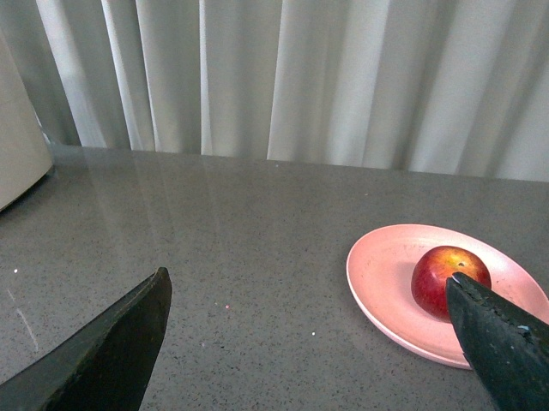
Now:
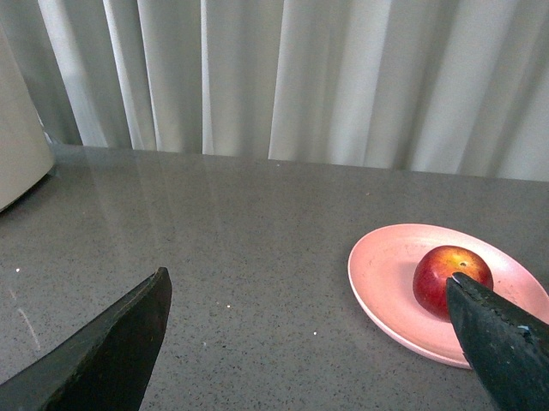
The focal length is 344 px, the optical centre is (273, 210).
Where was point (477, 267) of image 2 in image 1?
[475, 267]
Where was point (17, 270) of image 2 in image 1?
[15, 270]
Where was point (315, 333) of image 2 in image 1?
[313, 333]
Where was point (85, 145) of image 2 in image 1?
[83, 145]
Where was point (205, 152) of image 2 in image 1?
[204, 153]
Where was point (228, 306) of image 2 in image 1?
[227, 306]
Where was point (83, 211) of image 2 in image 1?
[82, 212]
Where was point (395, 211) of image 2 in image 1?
[393, 211]
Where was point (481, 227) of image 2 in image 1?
[480, 227]
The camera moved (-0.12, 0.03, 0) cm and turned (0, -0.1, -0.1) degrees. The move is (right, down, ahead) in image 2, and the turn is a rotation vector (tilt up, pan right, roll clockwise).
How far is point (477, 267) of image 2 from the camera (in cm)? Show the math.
Match in image 1: (475, 267)
Lens distortion: small
With the camera's turn undone = (475, 267) rotated by (0, 0.1, 0.1) degrees = (476, 267)
Disparity in x = 476 − 477 = -1 px, too small to triangulate
Depth by eye ≈ 35.6 cm
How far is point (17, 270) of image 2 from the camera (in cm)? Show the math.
Match in image 1: (15, 270)
Lens distortion: small
With the camera's turn undone = (15, 270) rotated by (0, 0.1, 0.1) degrees = (16, 269)
Disparity in x = 16 − 17 = -1 px, too small to triangulate
Depth by eye ≈ 45.9 cm
